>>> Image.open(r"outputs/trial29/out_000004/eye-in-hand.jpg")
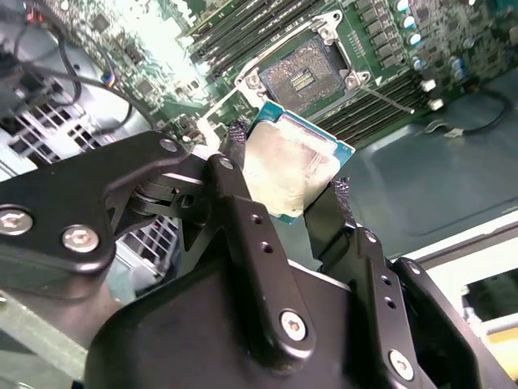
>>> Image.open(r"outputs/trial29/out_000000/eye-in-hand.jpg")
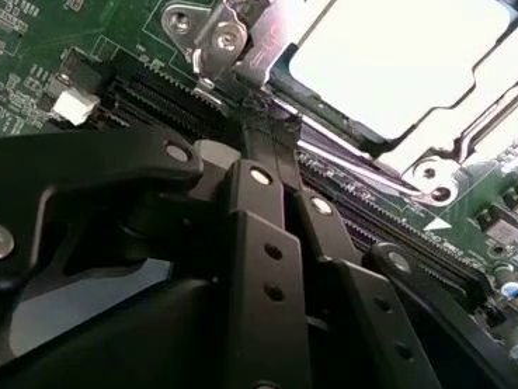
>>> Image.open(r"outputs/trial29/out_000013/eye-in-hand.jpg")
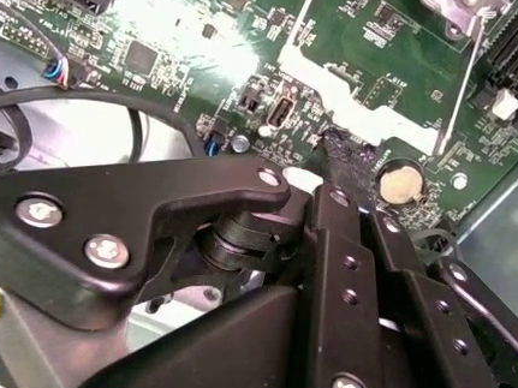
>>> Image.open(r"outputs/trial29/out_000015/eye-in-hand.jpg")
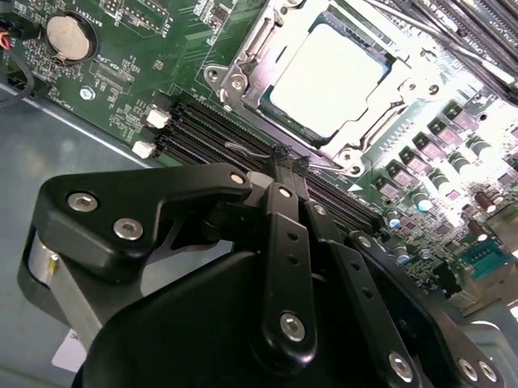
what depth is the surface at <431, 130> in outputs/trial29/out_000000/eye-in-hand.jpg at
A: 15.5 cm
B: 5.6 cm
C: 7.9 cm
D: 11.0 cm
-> A
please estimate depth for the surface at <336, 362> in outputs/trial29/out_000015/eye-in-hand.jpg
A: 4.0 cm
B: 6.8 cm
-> B
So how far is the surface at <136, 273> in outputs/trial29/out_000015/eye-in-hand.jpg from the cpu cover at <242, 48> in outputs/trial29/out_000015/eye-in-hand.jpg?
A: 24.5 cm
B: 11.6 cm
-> B
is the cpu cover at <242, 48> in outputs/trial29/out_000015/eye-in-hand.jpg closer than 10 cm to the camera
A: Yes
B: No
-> B
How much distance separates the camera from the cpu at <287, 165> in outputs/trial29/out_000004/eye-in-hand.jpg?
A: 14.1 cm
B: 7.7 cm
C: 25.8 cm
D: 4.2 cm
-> A
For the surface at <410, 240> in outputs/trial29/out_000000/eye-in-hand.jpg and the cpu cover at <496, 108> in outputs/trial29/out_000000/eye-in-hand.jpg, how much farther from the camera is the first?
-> 2.6 cm
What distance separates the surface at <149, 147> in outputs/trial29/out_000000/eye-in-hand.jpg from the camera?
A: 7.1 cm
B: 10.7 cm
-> B
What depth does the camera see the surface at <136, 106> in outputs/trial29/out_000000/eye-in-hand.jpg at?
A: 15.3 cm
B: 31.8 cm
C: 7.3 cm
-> A
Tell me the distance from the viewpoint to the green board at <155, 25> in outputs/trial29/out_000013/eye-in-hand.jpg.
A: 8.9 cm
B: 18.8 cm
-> B
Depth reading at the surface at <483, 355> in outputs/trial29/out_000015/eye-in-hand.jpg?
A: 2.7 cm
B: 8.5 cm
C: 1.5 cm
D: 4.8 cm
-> B
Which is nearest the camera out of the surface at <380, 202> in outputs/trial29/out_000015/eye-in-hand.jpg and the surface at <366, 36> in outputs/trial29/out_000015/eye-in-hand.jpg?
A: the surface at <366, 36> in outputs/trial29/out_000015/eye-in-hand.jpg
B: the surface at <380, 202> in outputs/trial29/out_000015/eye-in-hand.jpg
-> A
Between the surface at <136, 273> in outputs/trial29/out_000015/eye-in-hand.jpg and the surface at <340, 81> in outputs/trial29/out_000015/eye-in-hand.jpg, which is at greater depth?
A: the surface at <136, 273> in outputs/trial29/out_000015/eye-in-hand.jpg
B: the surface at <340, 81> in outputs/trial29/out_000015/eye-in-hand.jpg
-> B
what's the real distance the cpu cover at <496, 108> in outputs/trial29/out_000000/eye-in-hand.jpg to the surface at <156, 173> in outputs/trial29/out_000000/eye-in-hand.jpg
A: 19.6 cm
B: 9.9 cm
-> B
